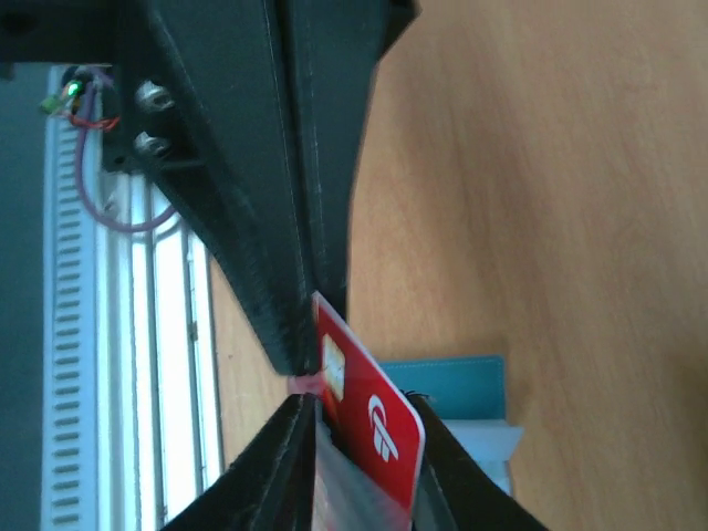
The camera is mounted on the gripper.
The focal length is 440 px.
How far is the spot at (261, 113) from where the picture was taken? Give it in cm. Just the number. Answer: 7.3
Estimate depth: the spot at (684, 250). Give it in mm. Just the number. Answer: 340
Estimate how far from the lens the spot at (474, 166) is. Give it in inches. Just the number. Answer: 14.2
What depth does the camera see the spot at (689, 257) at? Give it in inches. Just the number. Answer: 13.3
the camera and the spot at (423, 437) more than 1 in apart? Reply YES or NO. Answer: YES
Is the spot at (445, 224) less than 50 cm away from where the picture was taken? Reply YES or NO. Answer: YES
